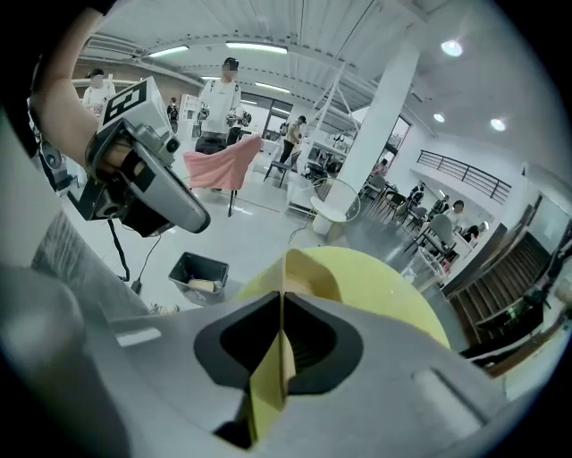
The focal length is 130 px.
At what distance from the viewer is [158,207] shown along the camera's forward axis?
9.2 centimetres

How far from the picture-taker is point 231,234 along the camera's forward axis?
1.250 m

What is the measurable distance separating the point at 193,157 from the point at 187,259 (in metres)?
0.912

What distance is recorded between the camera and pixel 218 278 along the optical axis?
0.745 metres

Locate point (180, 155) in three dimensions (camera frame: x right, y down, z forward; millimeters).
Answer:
(-2442, -1703, 2586)

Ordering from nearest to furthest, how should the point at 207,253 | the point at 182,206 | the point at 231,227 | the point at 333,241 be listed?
the point at 182,206, the point at 207,253, the point at 231,227, the point at 333,241

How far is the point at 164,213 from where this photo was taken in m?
0.096

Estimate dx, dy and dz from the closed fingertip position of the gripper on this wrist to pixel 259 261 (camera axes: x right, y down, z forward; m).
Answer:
(-0.186, 0.253, 1.011)

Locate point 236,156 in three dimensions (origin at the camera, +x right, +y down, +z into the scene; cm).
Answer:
(-41.3, -62.9, 110.6)

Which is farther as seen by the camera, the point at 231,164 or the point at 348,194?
the point at 348,194

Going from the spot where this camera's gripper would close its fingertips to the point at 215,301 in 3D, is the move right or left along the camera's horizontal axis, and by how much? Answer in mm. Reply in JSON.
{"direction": "left", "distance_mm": 338}

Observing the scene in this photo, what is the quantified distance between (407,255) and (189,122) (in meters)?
8.151

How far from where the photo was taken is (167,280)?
2.318ft

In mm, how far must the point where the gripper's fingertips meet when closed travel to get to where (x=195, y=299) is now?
780

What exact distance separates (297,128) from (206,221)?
4115mm

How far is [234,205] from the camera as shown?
5.438 ft

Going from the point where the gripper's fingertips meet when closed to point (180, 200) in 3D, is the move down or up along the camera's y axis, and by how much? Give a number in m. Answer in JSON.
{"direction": "up", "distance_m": 0.074}

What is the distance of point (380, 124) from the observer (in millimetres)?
1015

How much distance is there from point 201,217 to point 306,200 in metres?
2.061

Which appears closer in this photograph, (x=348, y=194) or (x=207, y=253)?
(x=207, y=253)

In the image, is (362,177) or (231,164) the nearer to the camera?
(231,164)

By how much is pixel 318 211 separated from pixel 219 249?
0.927 m

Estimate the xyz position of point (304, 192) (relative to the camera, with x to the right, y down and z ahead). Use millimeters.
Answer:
(394, -590, 2352)

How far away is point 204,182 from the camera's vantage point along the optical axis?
1210mm

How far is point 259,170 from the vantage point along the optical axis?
10.425 feet

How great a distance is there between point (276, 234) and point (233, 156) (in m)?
0.899

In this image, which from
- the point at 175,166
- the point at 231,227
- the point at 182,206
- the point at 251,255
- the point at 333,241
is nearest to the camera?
the point at 182,206
